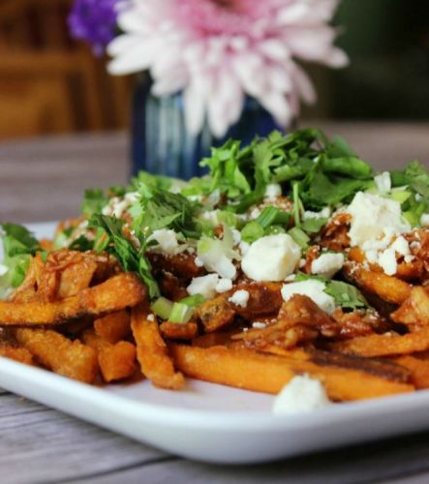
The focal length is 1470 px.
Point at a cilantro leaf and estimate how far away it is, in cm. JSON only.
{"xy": [126, 251], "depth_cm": 49.1}
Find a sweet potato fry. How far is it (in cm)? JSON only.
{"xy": [278, 372], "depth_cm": 44.0}
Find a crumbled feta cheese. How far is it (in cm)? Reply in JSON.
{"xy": [374, 218], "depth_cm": 50.6}
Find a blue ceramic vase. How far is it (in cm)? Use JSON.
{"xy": [174, 139], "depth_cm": 76.2}
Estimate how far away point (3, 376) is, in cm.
44.9
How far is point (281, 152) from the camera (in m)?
0.550
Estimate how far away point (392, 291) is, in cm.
48.6
